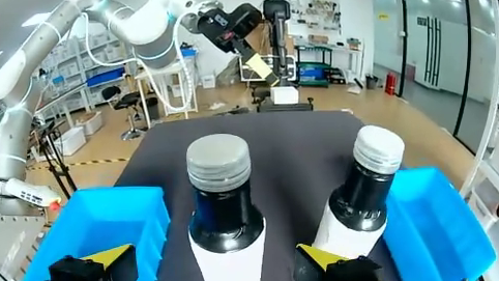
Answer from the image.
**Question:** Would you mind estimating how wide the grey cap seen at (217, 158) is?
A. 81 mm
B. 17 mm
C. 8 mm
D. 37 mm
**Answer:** D. 37 mm

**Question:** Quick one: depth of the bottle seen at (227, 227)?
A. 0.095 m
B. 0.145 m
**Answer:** B. 0.145 m

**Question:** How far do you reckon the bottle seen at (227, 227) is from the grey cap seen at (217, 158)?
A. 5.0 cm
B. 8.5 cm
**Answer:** A. 5.0 cm

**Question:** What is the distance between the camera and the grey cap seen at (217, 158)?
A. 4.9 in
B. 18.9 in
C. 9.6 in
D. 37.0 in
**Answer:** A. 4.9 in

